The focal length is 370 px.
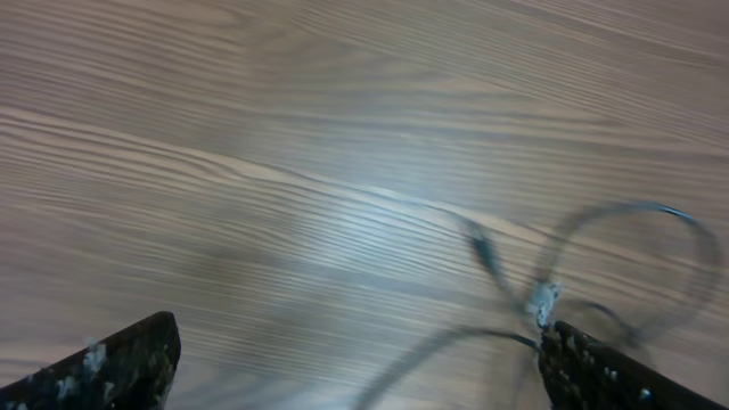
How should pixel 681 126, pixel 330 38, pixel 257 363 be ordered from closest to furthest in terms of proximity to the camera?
1. pixel 257 363
2. pixel 330 38
3. pixel 681 126

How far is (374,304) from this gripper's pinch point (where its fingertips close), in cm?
21.6

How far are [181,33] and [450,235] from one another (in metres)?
0.284

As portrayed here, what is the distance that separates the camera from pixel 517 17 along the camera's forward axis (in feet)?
1.179

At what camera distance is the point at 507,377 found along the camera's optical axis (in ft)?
1.038

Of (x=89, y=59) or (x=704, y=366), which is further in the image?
(x=704, y=366)

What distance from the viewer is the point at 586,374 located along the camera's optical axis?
0.254ft

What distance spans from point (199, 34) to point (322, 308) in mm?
249

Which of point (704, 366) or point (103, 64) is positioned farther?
point (704, 366)

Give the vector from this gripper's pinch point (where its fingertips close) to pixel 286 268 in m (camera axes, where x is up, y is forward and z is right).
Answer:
(-0.017, 0.203, -0.063)

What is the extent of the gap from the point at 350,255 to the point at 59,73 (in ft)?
0.888

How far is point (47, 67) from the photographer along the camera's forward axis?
287mm

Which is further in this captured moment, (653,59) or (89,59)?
(653,59)

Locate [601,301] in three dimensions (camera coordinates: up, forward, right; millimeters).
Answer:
(-88, 338, 218)

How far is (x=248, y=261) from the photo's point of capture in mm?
294

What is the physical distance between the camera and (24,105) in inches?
11.07

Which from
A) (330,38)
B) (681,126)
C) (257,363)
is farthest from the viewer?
(681,126)

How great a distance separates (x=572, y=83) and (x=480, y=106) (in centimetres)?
10.3

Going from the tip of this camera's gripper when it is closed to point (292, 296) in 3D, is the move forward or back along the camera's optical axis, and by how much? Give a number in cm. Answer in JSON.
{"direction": "forward", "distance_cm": 20.1}

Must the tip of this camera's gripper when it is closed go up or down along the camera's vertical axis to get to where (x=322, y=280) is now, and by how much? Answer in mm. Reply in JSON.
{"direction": "down", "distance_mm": 27}

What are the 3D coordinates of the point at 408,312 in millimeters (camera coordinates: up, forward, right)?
(-89, 309, 36)

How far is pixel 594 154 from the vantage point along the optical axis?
1.165 feet

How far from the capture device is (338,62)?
1.066 ft

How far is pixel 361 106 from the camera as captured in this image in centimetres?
32.3

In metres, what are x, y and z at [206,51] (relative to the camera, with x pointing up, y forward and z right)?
(0.129, 0.308, -0.133)

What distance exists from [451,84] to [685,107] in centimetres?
25.4

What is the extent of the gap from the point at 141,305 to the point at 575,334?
0.970 ft
